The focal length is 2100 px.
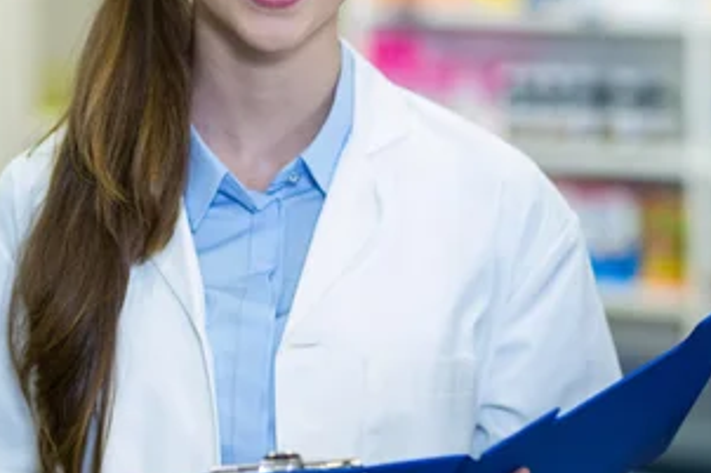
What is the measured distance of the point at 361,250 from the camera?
1909 millimetres

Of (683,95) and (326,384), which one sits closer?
(326,384)

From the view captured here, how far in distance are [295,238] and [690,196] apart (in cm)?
383

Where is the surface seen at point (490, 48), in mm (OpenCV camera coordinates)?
(398, -554, 6193)

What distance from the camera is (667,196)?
5.88 meters

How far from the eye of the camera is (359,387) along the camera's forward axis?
6.20 feet

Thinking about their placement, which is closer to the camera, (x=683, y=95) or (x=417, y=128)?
(x=417, y=128)

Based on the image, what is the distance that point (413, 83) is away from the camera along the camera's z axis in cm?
606

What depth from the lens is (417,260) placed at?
192 cm

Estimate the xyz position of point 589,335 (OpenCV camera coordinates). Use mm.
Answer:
(213, 90, 1936)

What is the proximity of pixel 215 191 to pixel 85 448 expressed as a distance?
265 mm

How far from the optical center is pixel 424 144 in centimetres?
198

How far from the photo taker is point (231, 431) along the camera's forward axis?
6.22ft

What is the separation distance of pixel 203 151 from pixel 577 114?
3.96 meters

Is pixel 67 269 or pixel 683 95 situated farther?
pixel 683 95

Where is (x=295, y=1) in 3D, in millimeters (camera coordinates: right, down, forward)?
(-53, -208, 1851)

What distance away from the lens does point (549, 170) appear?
596cm

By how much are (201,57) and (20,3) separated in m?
4.84

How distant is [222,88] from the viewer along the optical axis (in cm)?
197

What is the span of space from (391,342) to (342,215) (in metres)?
0.13

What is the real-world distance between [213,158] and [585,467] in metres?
0.46
